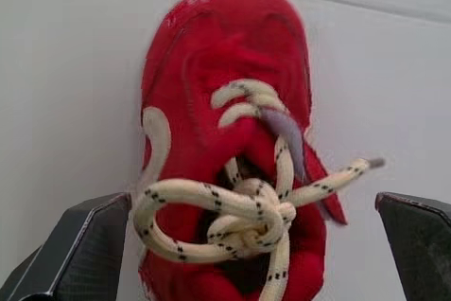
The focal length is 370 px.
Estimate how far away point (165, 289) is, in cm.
10.5
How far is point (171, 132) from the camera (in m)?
0.113
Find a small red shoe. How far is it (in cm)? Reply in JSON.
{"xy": [231, 232], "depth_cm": 8.8}
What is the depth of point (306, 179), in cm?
11.0
